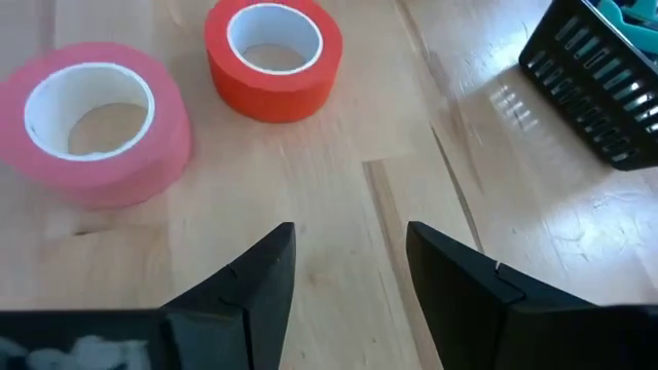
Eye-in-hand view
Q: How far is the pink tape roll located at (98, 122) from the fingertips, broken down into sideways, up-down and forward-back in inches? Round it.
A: Should be 4 inches to the left, 1 inch up and 2 inches forward.
